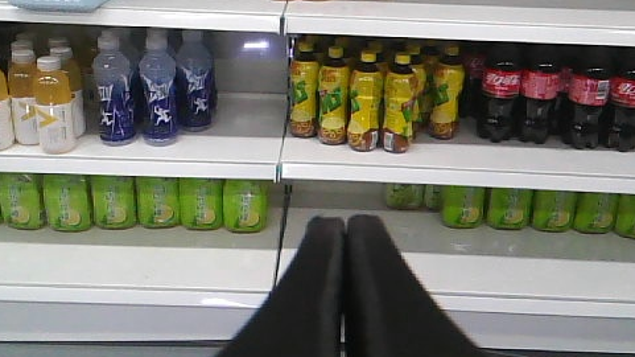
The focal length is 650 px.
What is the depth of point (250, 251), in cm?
144.4
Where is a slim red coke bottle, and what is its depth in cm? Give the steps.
Pixel: (501, 74)
Opposite edges: (480, 89), (518, 95)
Span in the image = √((518 − 480)² + (95 − 89)²) = 38 px
Actual span ≈ 7.9 cm
Depth = focal length × actual span / span in the image = 650 × 7.9 / 38 = 135.1 cm
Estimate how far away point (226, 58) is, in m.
1.578
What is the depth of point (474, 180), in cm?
128.9
